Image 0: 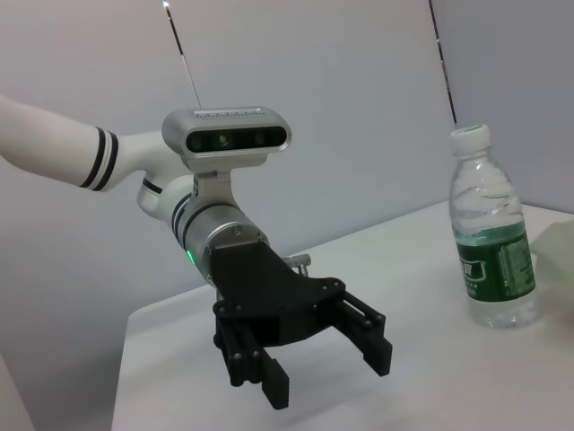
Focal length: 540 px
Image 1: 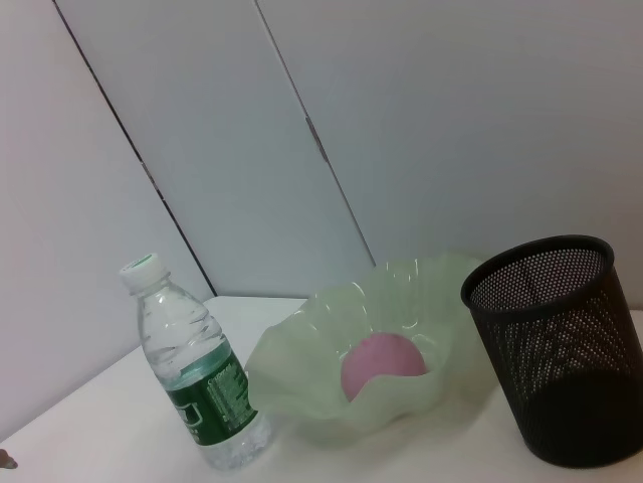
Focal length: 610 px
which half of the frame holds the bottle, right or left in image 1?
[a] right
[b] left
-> b
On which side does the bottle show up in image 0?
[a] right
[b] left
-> a
